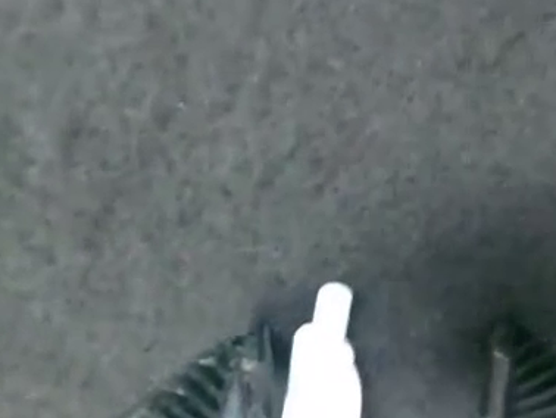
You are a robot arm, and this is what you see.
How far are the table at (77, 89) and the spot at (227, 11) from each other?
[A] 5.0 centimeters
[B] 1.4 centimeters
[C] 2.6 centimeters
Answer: [C]
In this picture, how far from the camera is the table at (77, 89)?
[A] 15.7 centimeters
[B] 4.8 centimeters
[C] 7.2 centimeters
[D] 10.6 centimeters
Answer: [D]
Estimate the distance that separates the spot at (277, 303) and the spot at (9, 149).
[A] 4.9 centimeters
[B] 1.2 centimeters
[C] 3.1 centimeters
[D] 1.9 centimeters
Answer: [A]
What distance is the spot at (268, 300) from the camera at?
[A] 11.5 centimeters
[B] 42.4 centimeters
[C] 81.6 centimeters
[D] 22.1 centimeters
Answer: [A]
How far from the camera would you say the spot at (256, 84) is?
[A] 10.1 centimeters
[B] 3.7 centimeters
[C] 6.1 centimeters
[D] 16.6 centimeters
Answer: [A]
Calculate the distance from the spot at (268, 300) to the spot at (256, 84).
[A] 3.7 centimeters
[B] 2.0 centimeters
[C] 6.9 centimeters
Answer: [A]
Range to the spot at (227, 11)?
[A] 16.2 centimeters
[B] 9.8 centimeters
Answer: [B]
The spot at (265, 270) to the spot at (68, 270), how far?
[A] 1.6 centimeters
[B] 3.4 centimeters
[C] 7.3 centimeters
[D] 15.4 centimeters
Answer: [B]
